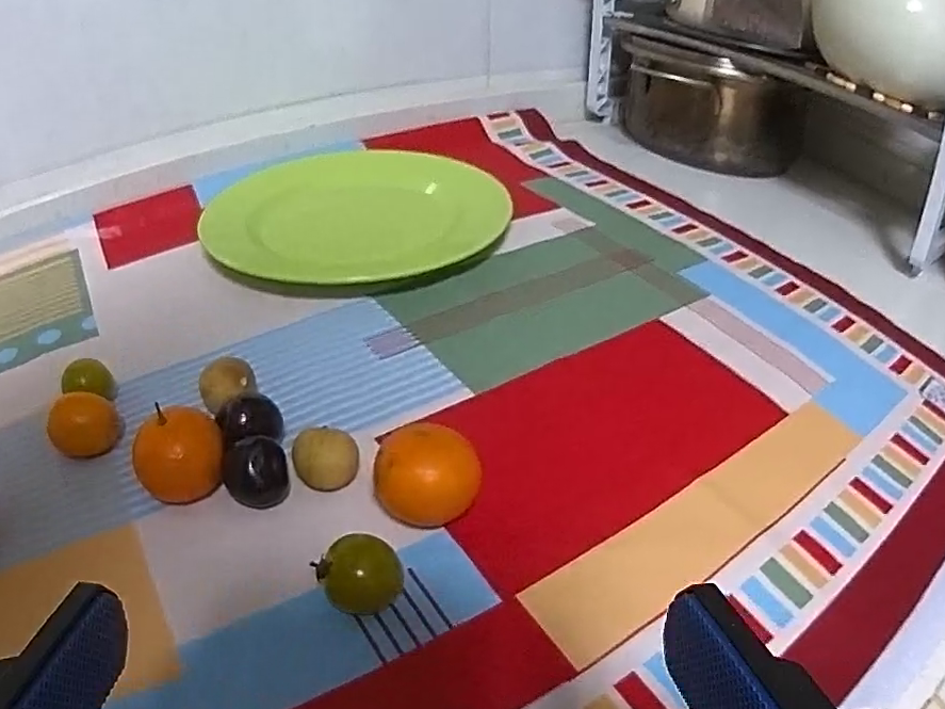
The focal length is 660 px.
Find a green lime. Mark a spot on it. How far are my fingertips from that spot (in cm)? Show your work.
Where the fingertips would meet: pixel (400, 572), depth ≈ 12.9 cm
Green lime: pixel (359, 575), depth ≈ 20.7 cm
Ahead = object depth − fingertip depth = 20.7 − 12.9 = 7.8 cm
Right of the fingertips ≈ -1.3 cm
Down from the fingertips ≈ 2.3 cm
Distance = √(ahead² + right² + down²) = √(7.8² + (-1.3)² + 2.3²) = 8.2 cm
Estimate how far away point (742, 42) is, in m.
0.455
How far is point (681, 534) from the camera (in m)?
0.236
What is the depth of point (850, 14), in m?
0.346
